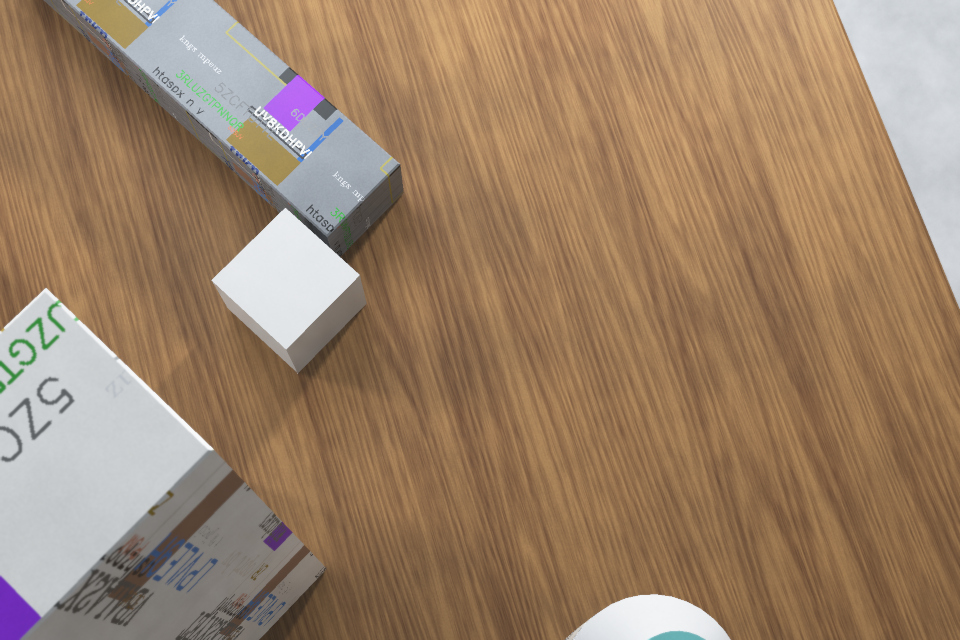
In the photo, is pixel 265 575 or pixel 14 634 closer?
pixel 14 634

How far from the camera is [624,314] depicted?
650 mm

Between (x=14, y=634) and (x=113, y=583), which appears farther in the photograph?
(x=113, y=583)

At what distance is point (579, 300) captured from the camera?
65.1 centimetres

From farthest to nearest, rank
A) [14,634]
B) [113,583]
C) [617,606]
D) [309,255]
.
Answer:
[309,255]
[617,606]
[113,583]
[14,634]

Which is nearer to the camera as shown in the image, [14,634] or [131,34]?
[14,634]

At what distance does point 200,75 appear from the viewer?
63.7 cm

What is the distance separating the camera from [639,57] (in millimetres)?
682

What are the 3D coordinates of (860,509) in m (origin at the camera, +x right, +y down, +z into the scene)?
(0.163, 0.081, 0.628)

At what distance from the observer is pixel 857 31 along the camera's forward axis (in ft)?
4.525

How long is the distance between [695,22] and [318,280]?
0.731ft

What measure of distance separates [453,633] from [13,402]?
30.8cm

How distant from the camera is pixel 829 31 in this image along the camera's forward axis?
2.252 ft

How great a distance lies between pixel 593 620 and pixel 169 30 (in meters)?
0.326

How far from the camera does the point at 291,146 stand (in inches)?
24.77

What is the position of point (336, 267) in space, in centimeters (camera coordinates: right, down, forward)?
(-6.0, -2.2, 60.9)

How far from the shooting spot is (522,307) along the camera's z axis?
65.0cm

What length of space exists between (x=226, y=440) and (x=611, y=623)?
224 millimetres

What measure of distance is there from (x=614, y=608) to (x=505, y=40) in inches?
11.92

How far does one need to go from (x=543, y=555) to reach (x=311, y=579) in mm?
98

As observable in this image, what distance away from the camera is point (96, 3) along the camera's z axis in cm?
64.6

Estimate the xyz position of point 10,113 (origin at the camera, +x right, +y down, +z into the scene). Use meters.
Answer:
(-0.215, -0.095, 0.672)

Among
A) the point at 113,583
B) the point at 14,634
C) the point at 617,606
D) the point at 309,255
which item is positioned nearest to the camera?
the point at 14,634
